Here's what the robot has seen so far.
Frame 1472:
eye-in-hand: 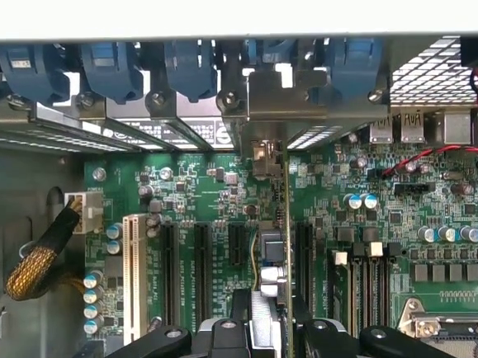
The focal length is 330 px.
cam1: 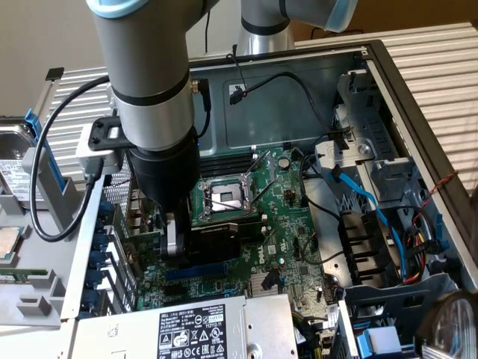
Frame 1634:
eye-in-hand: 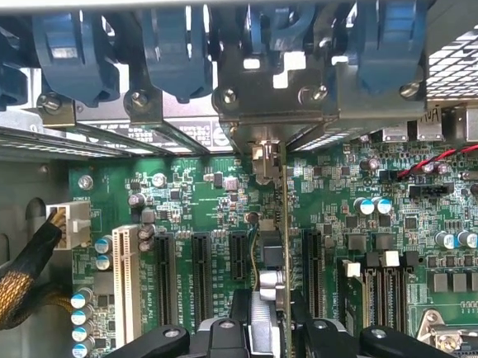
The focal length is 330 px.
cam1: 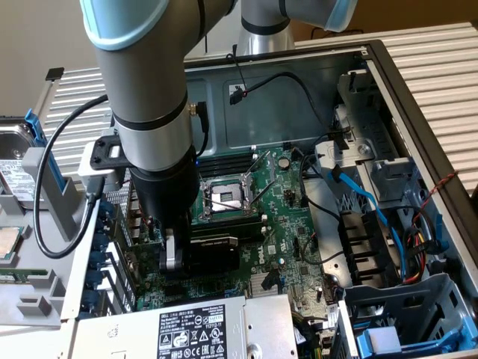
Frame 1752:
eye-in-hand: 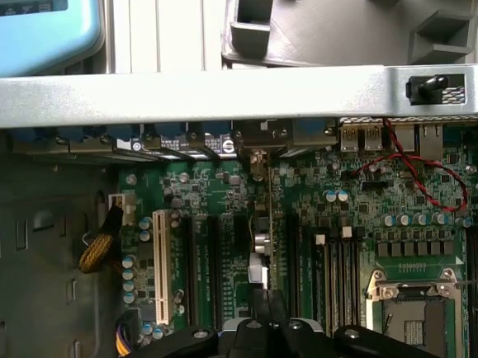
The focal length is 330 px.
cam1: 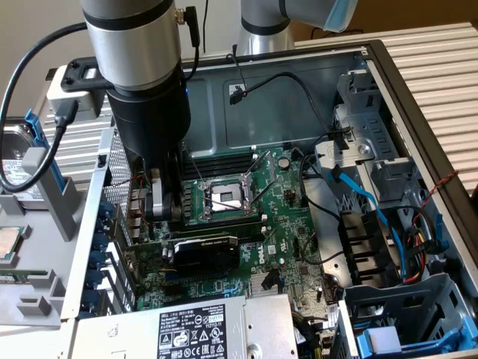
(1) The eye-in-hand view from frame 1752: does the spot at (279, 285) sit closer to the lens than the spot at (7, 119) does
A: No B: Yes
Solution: A
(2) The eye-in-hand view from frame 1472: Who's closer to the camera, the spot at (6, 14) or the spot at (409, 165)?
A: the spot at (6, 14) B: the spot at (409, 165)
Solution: A
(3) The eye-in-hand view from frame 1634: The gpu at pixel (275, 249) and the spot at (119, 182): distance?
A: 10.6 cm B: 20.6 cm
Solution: A
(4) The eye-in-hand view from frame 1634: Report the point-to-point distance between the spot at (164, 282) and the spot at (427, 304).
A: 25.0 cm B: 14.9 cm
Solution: B
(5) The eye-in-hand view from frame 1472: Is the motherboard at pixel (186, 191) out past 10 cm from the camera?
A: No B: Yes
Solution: B
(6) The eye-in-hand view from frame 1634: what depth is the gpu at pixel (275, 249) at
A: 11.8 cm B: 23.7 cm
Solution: A
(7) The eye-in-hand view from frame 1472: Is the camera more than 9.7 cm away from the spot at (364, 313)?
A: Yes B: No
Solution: A
